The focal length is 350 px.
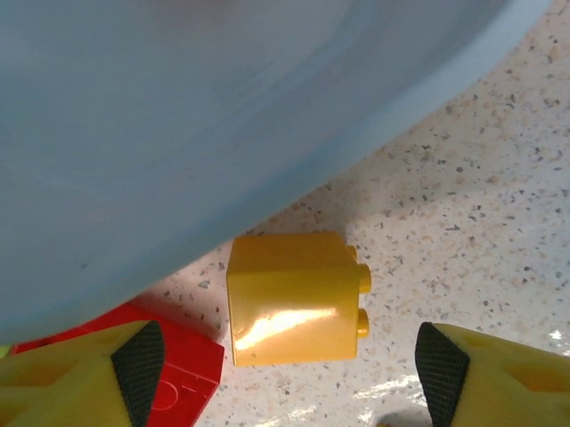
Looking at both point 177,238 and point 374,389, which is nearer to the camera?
point 177,238

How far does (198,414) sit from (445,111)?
0.446ft

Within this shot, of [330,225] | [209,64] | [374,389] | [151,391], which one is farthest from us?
[374,389]

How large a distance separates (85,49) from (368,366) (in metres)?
0.156

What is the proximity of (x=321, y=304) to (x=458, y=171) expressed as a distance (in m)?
0.072

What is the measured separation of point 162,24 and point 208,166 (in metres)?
0.045

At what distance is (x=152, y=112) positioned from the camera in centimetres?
11.1

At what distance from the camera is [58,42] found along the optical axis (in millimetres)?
104

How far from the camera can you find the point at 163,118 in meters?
0.111

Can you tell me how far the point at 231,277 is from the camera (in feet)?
0.322

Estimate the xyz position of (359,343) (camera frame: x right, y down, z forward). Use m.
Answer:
(0.031, 0.054, 0.143)

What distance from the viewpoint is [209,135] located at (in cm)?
11.4

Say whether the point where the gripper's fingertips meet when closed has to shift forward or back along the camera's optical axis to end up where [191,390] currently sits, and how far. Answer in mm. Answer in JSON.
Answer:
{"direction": "forward", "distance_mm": 23}

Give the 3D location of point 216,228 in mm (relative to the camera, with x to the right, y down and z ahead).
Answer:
(-11, 2, 57)

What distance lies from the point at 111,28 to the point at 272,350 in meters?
0.108

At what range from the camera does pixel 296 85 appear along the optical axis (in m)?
0.112

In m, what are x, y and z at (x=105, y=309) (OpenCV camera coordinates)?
(-0.031, 0.017, 0.059)

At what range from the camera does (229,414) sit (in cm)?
14.9

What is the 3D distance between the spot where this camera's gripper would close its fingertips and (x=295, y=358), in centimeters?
1.6

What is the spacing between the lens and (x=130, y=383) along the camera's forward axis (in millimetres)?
75

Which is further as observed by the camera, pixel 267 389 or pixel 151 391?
pixel 267 389

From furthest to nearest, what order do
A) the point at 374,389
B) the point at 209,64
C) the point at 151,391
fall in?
the point at 374,389 > the point at 209,64 > the point at 151,391

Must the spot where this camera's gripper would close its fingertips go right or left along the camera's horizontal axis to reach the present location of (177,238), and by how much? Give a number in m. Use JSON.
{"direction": "left", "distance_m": 0.019}

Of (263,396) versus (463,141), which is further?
(263,396)

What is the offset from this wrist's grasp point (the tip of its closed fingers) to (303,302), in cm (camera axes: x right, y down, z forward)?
(0.4, -0.9, 0.7)

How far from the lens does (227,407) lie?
148 millimetres

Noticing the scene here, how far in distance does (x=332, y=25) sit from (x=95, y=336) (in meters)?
0.106
